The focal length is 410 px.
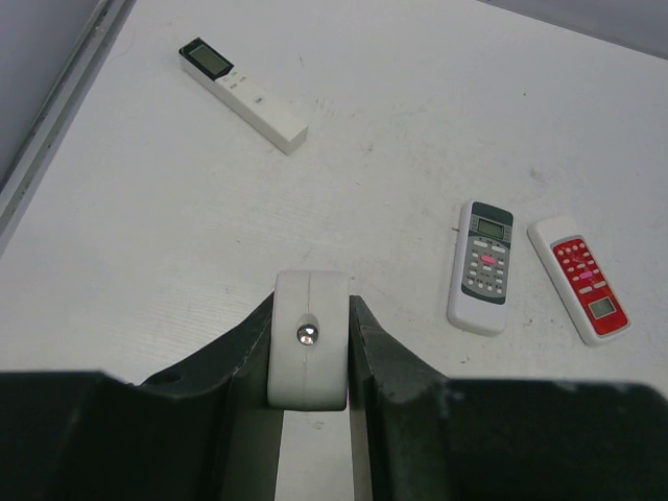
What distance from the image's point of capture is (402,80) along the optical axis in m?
0.48

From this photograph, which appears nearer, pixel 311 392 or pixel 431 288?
pixel 311 392

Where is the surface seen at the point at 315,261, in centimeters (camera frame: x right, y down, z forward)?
(-1.5, 0.6, 38.2)

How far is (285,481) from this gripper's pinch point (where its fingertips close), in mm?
231

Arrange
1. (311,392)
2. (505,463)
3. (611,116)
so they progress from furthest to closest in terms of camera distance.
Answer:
(611,116), (311,392), (505,463)

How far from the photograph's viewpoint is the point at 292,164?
0.41 m

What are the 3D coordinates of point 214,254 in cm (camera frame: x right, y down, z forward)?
(-10.5, -0.1, 36.8)

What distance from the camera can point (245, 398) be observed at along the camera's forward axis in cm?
7.8

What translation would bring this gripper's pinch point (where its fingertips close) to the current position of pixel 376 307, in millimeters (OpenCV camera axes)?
(46, 31, 227)

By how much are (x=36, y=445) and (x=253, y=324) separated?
0.262 feet

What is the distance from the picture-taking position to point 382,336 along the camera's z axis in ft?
0.33

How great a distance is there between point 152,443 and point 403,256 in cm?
36.4

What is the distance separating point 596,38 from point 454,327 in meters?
0.50

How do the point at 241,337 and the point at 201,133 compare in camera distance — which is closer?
the point at 241,337

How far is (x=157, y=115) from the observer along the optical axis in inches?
16.01

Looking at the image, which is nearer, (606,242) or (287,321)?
(287,321)

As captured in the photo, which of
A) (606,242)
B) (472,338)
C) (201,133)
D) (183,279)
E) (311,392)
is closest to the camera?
(311,392)

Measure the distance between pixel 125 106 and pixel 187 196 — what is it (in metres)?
0.12

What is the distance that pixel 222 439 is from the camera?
0.208 feet

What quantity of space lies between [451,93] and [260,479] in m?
0.49

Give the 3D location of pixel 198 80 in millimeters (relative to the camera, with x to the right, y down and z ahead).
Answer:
(-138, -181, 424)

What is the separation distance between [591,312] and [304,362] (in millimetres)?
392

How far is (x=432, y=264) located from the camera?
401 mm

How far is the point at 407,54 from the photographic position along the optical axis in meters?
0.49

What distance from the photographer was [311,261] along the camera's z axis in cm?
38.1

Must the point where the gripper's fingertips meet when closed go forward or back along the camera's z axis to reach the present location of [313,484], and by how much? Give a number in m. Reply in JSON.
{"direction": "forward", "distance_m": 0.168}

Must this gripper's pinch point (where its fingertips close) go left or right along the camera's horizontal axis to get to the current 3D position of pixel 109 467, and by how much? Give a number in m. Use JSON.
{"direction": "left", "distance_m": 0.016}
